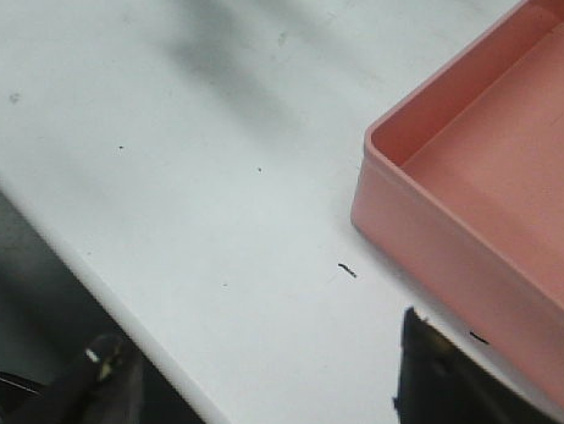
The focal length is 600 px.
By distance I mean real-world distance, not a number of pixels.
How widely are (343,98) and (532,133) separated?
15.4 centimetres

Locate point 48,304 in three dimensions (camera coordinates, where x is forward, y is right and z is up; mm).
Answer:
(1189, -468, -186)

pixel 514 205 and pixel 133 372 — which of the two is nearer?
pixel 133 372

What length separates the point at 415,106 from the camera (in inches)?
15.35

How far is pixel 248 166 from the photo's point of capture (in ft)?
1.514

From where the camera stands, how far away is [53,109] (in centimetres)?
46.5

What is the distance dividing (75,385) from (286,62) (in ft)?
1.480

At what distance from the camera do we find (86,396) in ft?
0.285

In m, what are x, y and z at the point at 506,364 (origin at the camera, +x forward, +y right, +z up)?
(0.409, 0.148, -0.101)

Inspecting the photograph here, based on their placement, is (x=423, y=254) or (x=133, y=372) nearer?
(x=133, y=372)

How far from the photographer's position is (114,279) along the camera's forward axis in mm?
408

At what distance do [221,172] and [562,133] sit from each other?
27.8 centimetres

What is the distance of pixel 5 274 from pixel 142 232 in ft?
3.012

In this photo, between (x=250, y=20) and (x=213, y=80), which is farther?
(x=250, y=20)

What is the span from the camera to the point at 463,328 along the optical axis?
418mm

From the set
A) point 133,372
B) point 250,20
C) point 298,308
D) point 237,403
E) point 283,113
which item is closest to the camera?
point 133,372

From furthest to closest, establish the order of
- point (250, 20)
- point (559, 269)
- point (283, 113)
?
point (250, 20) → point (283, 113) → point (559, 269)

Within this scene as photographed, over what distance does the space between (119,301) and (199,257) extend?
0.062 m

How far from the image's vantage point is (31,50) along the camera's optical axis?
0.488 m

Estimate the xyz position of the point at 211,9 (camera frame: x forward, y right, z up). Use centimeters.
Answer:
(53.1, -6.2, 17.9)

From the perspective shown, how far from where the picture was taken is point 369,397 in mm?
390

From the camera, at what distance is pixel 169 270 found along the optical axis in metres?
0.415

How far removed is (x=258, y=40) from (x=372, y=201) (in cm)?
20.5
